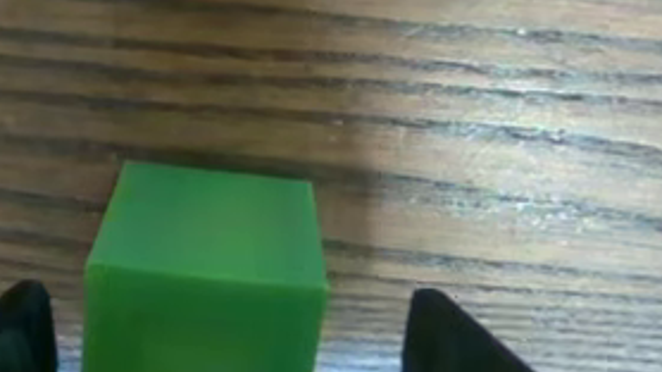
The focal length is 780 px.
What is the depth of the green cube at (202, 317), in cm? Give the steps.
True size ~ 2.5 cm
Opposite edges: (87, 305), (317, 330)
Size in pixels = sqrt((317 - 87)**2 + (330 - 305)**2) = 231 px
Depth = focal length * true size / size in pixels = 780 * 2.5 / 231 = 8.4 cm
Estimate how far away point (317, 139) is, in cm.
10.6
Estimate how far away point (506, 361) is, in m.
0.07
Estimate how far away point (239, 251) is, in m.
0.09
